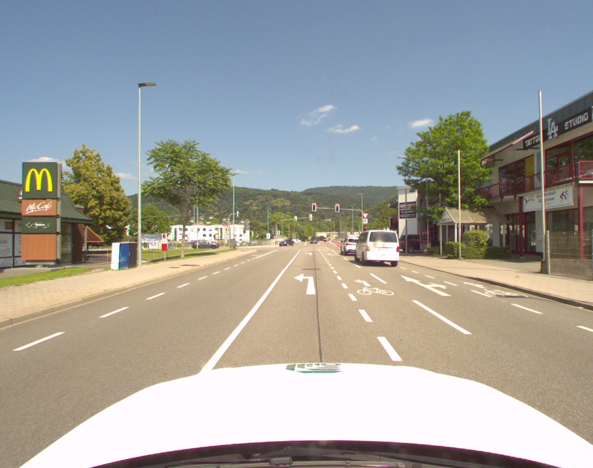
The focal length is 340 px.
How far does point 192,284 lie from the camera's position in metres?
11.4

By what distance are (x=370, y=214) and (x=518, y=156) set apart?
22.3m

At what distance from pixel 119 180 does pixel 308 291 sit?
4077 centimetres

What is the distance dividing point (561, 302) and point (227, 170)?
72.2 ft

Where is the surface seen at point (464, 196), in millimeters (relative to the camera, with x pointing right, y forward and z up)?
(12172, 23859, 2687)

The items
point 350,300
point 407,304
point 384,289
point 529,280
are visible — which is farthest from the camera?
point 529,280

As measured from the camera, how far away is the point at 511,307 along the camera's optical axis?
23.8ft

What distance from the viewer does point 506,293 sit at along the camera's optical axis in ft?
30.3

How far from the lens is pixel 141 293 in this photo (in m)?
9.90

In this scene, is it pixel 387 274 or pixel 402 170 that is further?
pixel 402 170

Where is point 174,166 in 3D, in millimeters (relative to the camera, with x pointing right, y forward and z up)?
(-8626, 24389, 4743)

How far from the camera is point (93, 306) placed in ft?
26.9

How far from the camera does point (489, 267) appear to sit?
622 inches

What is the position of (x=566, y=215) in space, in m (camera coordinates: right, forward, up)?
(22.85, 27.63, 1.52)

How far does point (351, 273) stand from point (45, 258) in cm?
1301

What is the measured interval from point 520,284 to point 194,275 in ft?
38.8

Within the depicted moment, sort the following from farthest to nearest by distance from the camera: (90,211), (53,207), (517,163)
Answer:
1. (90,211)
2. (517,163)
3. (53,207)

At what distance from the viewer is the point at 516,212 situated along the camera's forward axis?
2422 cm

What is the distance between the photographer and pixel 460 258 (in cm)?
2103

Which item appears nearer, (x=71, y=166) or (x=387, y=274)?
(x=387, y=274)

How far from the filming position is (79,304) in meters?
8.48

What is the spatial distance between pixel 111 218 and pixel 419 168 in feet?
117

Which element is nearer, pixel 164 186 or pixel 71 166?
pixel 164 186
